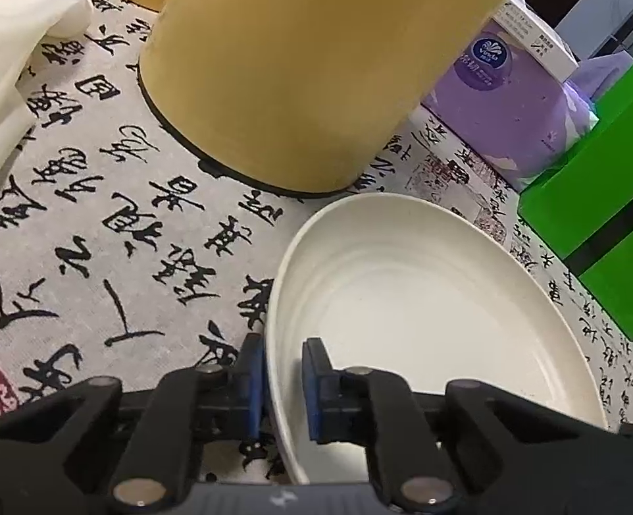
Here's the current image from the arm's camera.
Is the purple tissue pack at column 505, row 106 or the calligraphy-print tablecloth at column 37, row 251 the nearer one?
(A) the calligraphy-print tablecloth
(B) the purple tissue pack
(A) the calligraphy-print tablecloth
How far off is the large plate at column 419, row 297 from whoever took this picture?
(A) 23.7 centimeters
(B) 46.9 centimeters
(A) 23.7 centimeters
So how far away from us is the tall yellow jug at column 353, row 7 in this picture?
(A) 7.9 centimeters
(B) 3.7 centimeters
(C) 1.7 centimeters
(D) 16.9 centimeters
(D) 16.9 centimeters
